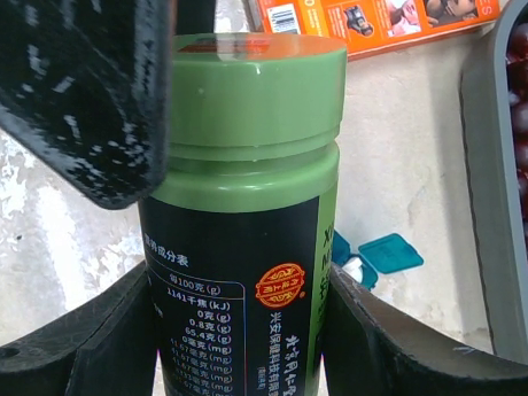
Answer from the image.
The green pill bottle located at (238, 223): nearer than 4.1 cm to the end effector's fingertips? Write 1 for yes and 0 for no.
0
